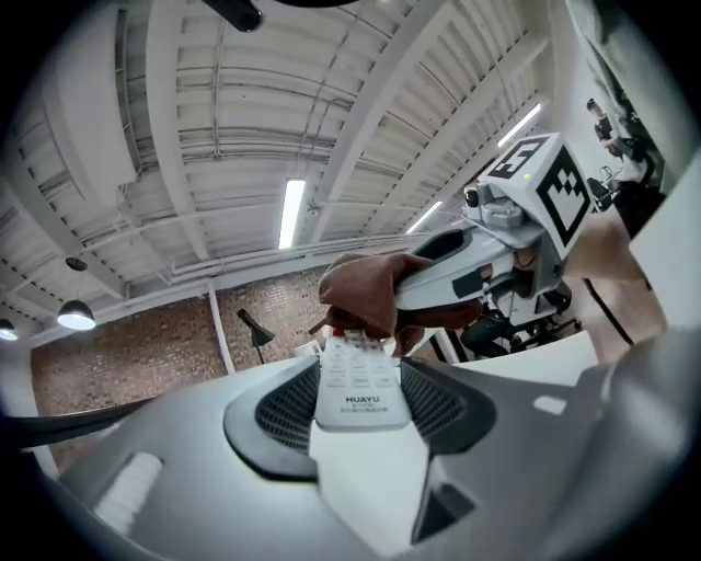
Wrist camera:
For my depth test, please say which of the spot at pixel [411, 233] and the spot at pixel [348, 124] is the farther object. The spot at pixel [411, 233]
How far apart, point to point, are the spot at pixel [411, 233] and the spot at pixel [365, 308]? ~5.19 m
Not the pixel distance, the real one: how far is the spot at pixel [386, 310] from the spot at pixel [307, 318]? ~3.04 m
How far away does the spot at pixel [307, 318] sit from the point where this was shot? ~2.93 m
From where this photo was taken, how far away is the spot at pixel [386, 310]? ~0.11 m
From where the camera sits, does the spot at pixel [365, 308] lie nearer than the spot at pixel [311, 268]? (yes/no) Yes
how far away is the spot at pixel [405, 185] from the camera in this shot ~2.99 m
